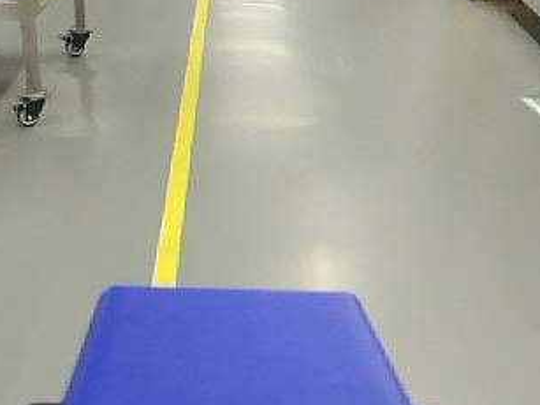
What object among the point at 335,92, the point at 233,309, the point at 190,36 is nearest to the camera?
the point at 233,309

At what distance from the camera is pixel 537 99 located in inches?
124.02

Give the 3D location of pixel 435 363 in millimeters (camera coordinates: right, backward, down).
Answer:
(334, -1757, 326)

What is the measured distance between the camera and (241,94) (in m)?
3.076

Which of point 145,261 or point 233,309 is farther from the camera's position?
point 145,261

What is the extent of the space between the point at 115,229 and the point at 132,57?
137.7 centimetres

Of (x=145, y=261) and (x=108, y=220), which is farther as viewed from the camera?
(x=108, y=220)

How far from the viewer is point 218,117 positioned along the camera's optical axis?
2.884m

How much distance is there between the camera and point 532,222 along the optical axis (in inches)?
91.86

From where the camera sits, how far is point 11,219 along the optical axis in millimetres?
2211

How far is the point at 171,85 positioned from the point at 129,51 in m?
0.396

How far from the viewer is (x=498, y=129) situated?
291.4cm

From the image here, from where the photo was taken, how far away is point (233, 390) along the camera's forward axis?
0.112m

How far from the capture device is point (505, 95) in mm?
3190

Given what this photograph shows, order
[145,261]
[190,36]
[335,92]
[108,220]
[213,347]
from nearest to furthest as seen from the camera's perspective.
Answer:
[213,347], [145,261], [108,220], [335,92], [190,36]

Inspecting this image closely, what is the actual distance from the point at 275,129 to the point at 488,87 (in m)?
0.927

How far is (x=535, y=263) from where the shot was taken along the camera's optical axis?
214.6 cm

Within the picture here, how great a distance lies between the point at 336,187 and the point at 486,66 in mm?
1306

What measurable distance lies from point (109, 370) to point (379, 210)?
225.6 centimetres

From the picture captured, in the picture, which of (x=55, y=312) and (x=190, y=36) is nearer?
(x=55, y=312)

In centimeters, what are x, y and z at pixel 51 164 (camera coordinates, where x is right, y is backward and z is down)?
(-62.8, -250.8, -10.9)

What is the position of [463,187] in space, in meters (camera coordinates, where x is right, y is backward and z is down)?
(0.550, -2.508, -0.041)

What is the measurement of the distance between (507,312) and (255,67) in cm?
169.7
